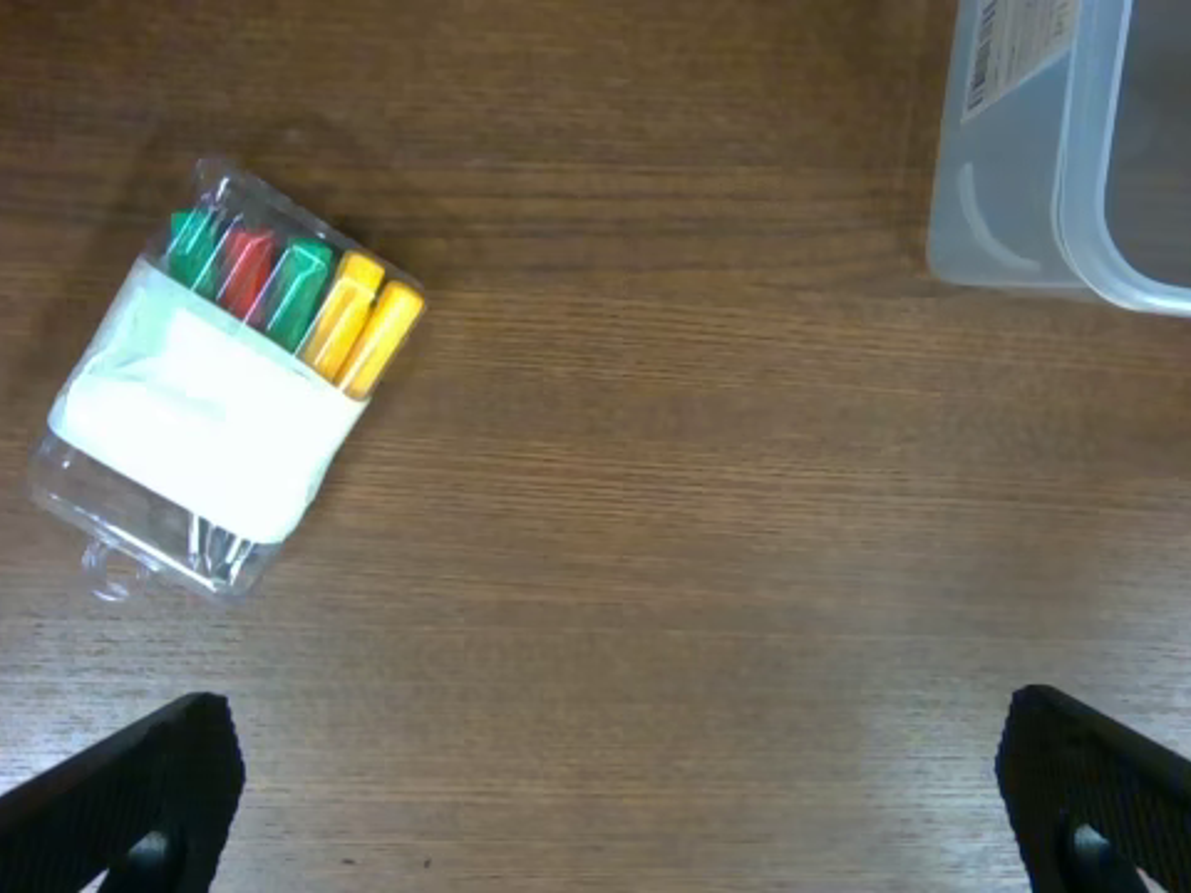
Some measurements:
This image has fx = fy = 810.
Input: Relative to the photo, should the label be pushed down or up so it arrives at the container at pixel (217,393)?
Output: Down
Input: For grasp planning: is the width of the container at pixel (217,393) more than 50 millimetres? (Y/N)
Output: Y
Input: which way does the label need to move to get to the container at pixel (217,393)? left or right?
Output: Left
